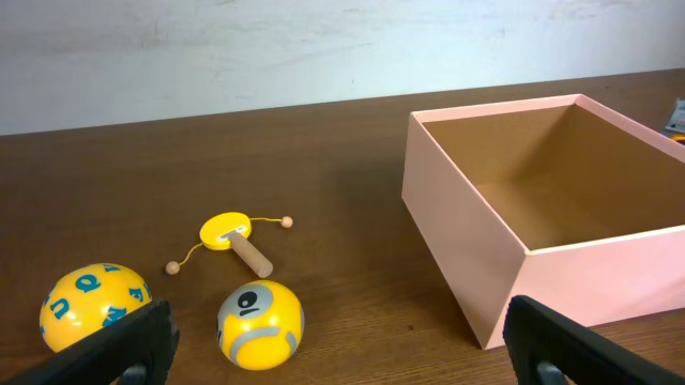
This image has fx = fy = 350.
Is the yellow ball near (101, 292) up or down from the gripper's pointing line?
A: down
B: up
A
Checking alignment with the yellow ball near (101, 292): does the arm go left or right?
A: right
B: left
B
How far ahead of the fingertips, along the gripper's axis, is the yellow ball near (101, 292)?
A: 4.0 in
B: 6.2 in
A
